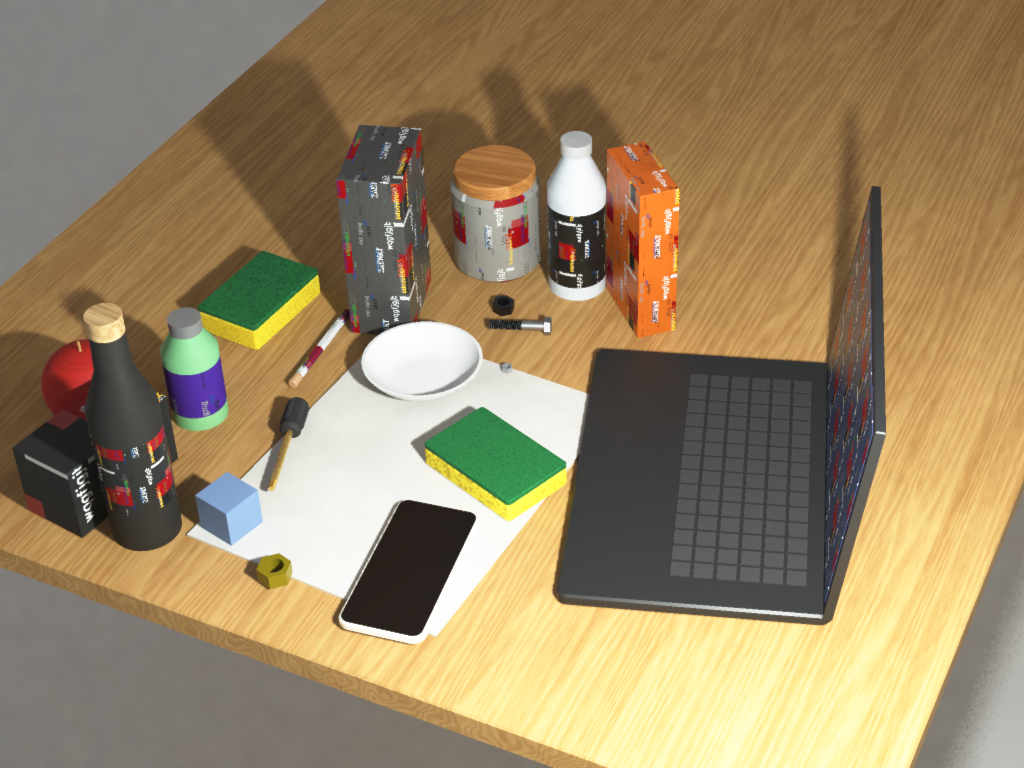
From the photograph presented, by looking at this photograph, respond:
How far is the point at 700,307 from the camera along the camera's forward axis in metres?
1.834

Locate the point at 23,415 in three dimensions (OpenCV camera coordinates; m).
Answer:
(-0.454, 0.029, 1.735)

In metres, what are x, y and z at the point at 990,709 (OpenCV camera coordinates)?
(0.650, 0.442, 2.536)

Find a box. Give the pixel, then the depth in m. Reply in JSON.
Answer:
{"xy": [642, 238], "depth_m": 1.725}

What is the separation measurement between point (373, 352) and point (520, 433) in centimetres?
18.8

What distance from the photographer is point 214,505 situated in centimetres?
157.5

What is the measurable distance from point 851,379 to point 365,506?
1.410ft

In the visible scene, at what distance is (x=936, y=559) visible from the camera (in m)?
1.558

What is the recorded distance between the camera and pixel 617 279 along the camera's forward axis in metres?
1.819

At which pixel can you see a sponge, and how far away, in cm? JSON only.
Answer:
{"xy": [259, 299], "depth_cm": 181.4}

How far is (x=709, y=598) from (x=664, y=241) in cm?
37.8

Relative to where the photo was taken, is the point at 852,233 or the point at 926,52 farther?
the point at 926,52

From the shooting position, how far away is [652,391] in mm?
1718

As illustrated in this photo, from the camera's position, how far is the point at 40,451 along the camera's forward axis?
5.192ft

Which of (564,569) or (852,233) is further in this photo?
(852,233)

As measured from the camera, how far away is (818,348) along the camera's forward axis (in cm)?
177.9

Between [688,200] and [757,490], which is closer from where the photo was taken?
[757,490]

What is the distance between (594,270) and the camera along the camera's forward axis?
183.1 cm

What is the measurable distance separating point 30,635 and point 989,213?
1.505 m
